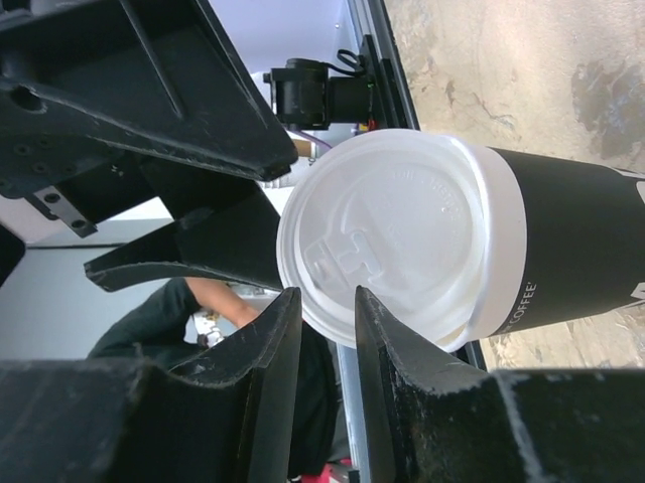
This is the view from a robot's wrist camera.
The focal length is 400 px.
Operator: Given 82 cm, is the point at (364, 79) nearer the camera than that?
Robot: Yes.
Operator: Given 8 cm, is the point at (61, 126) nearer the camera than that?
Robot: No.
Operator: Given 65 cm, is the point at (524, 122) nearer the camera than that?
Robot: Yes.
